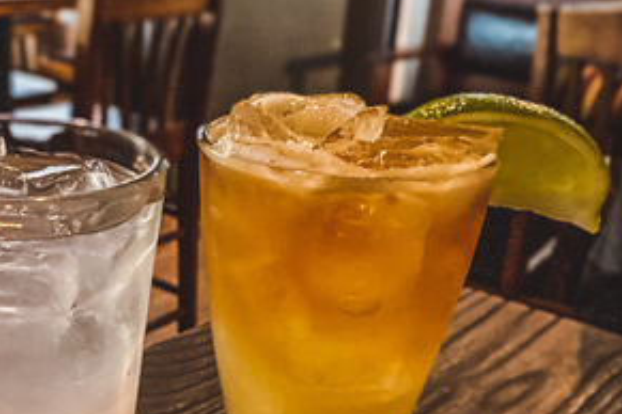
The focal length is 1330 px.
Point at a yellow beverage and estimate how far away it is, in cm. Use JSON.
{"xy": [325, 344], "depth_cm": 36.2}
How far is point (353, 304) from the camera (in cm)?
35.6
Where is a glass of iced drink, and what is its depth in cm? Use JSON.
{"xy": [1, 378], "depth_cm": 33.7}
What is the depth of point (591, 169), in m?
0.384
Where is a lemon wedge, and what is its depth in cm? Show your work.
Position in the image: (535, 156)
Endpoints: (434, 99), (601, 205)
Size in pixels = √((601 − 434)² + (205 − 99)²) = 198 px
Actual size ≈ 5.7 cm
Depth = focal length × actual size ÷ size in pixels = 1330 × 5.7 ÷ 198 = 38.3 cm
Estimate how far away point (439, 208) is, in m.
0.346
